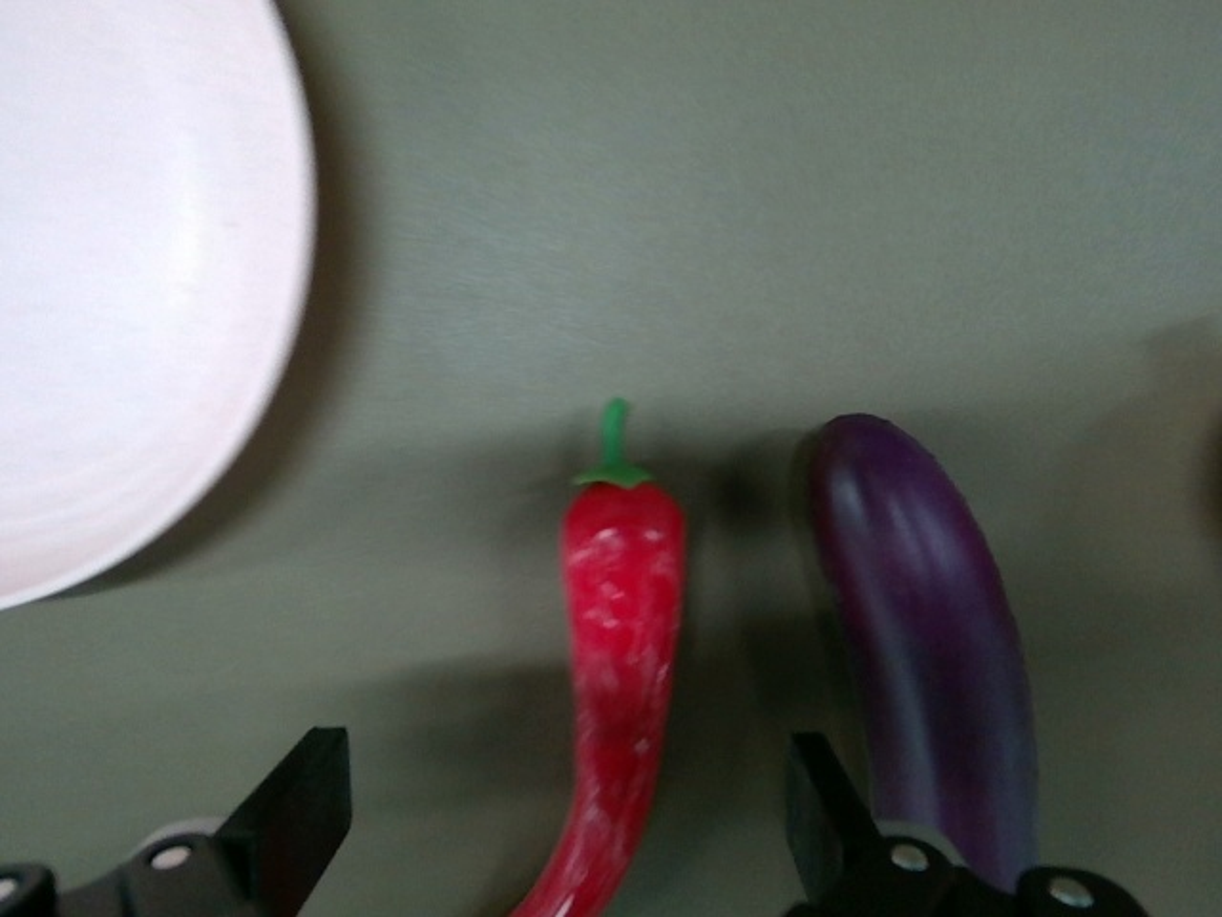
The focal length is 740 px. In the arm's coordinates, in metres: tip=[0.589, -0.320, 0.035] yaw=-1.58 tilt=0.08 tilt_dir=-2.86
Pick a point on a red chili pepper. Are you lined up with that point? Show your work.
Red chili pepper: pixel (623, 648)
Going straight down, the gripper lands at: (573, 706)
Gap right in the image ≈ 0.013 m
Gap up in the image ≈ 0.016 m
Image right, in the arm's axes = (cos(yaw), sin(yaw)) = (cos(-1.58), sin(-1.58)) = (-0.009, -1.000)
Image up, in the arm's axes = (-sin(yaw), cos(yaw)) = (1.000, -0.009)
Move = gap right · image right + gap up · image up = 0.013 · (-0.009, -1.000) + 0.016 · (1.000, -0.009) = (0.016, -0.013) m
New position = tip + move = (0.589, -0.320) + (0.016, -0.013) = (0.605, -0.333) m
Distance to move = √(0.016² + (-0.013)²) = 0.021 m
Lined up (within 0.02 m)? 0.021 ≥ 0.02, so no
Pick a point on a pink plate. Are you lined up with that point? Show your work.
Pink plate: pixel (113, 287)
Going straight down, the gripper lands at: (573, 706)
Gap right in the image ≈ -0.110 m
Gap up in the image ≈ 0.104 m
Image right, in the arm's axes = (cos(yaw), sin(yaw)) = (cos(-1.58), sin(-1.58)) = (-0.009, -1.000)
Image up, in the arm's axes = (-sin(yaw), cos(yaw)) = (1.000, -0.009)
Move = gap right · image right + gap up · image up = -0.110 · (-0.009, -1.000) + 0.104 · (1.000, -0.009) = (0.105, 0.109) m
New position = tip + move = (0.589, -0.320) + (0.105, 0.109) = (0.694, -0.211) m
Distance to move = √(0.105² + 0.109²) = 0.151 m
Lined up (within 0.02 m)? 0.151 ≥ 0.02, so no
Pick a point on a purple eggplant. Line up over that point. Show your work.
Purple eggplant: pixel (927, 633)
Going straight down, the gripper lands at: (573, 706)
Gap right in the image ≈ 0.084 m
Gap up in the image ≈ 0.020 m
Image right, in the arm's axes = (cos(yaw), sin(yaw)) = (cos(-1.58), sin(-1.58)) = (-0.009, -1.000)
Image up, in the arm's axes = (-sin(yaw), cos(yaw)) = (1.000, -0.009)
Move = gap right · image right + gap up · image up = 0.084 · (-0.009, -1.000) + 0.020 · (1.000, -0.009) = (0.019, -0.084) m
New position = tip + move = (0.589, -0.320) + (0.019, -0.084) = (0.608, -0.404) m
Distance to move = √(0.019² + (-0.084)²) = 0.086 m
Lined up already (within 0.02 m)? 0.086 ≥ 0.02, so no
